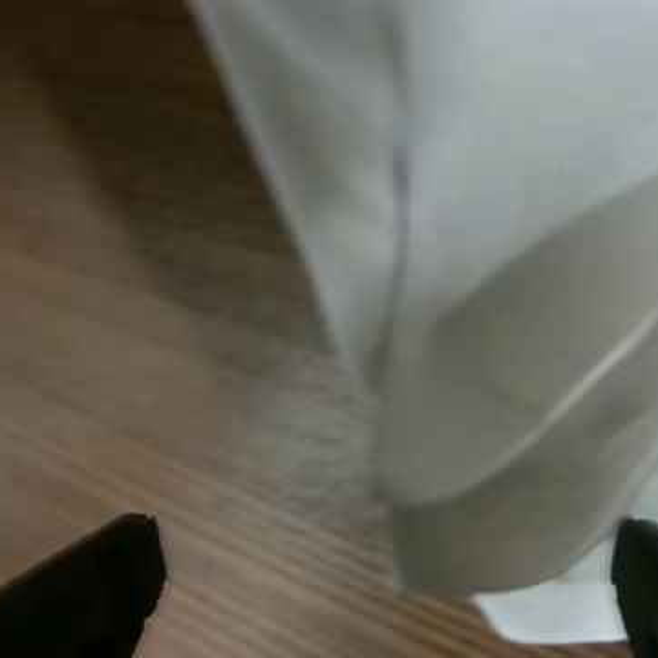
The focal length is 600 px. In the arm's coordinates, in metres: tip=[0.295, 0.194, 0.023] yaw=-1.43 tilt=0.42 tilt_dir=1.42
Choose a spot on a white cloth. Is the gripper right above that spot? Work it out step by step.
White cloth: at (626, 198)
Spot straight below the gripper: (454, 442)
Gap right in the image ≈ 0.029 m
Gap up in the image ≈ 0.052 m
Image right, in the arm's axes = (cos(yaw), sin(yaw)) = (cos(-1.43), sin(-1.43)) = (0.140, -0.990)
Image up, in the arm's axes = (-sin(yaw), cos(yaw)) = (0.990, 0.140)
Move = gap right * image right + gap up * image up = 0.029 * (0.140, -0.990) + 0.052 * (0.990, 0.140) = (0.056, -0.021) m
New position = tip + move = (0.295, 0.194) + (0.056, -0.021) = (0.351, 0.173) m
Distance to move = sqrt(0.056^2 + (-0.021)^2) = 0.060 m
Lined up (within 0.02 m)? 0.060 >= 0.02, so no
